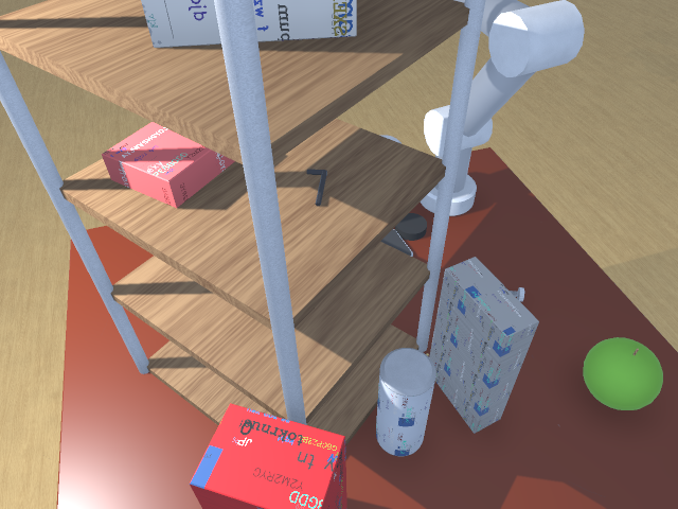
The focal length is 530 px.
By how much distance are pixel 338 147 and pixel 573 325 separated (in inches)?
16.44

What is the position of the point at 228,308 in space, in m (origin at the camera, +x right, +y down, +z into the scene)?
(-0.111, 0.054, 0.542)

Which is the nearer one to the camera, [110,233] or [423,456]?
[423,456]

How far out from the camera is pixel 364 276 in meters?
0.569

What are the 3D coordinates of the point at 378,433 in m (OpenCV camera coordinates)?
(0.043, 0.192, 0.574)

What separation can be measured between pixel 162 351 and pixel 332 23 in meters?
0.477

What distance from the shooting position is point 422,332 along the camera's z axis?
2.126ft

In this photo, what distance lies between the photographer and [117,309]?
576 millimetres

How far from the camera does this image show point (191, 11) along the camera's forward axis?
32.5 cm

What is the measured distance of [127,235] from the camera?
0.429m

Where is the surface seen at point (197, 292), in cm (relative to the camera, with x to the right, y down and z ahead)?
(-14.6, 3.9, 55.8)

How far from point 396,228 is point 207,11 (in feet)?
1.762

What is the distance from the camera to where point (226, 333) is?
0.519 metres

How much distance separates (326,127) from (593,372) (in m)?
0.398

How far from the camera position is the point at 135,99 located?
296 millimetres

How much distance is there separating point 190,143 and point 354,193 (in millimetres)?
146

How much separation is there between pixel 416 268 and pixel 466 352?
101mm

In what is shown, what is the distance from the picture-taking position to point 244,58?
0.216 metres

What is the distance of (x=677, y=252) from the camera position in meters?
2.012
